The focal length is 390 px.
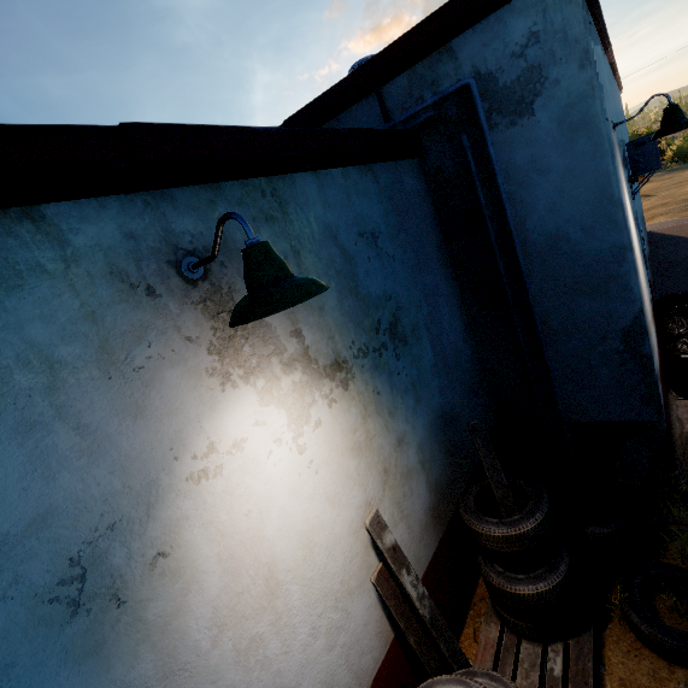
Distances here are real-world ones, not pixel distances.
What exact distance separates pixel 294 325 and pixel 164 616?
1506 mm

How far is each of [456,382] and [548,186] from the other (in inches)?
80.8

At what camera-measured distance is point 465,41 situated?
332 centimetres

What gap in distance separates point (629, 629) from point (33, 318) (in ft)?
14.2

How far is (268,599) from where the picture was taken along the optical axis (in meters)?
2.05

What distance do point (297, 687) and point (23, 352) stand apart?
212cm

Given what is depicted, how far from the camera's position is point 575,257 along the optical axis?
3.55 m

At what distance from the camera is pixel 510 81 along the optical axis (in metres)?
3.26

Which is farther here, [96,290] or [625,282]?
[625,282]

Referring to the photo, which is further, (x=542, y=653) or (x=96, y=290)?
(x=542, y=653)

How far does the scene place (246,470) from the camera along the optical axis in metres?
2.04

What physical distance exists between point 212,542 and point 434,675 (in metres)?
1.97

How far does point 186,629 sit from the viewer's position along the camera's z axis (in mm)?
1733

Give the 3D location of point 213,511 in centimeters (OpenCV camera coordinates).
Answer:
(-62, 79, 188)

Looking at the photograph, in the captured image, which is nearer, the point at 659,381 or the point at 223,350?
the point at 223,350

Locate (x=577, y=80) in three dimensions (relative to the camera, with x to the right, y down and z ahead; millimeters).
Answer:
(1909, -2155, 3010)

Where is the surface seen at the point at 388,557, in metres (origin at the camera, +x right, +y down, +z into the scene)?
(0.30, 1.41, 2.61)

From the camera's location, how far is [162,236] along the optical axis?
183 centimetres

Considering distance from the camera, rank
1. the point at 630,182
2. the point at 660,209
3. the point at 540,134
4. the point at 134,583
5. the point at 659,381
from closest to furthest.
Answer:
1. the point at 134,583
2. the point at 540,134
3. the point at 659,381
4. the point at 630,182
5. the point at 660,209

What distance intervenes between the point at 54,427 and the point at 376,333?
2.09 meters

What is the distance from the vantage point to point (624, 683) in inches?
107

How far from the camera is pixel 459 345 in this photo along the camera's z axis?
4.16m

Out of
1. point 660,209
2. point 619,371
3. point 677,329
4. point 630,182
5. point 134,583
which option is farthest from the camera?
point 660,209
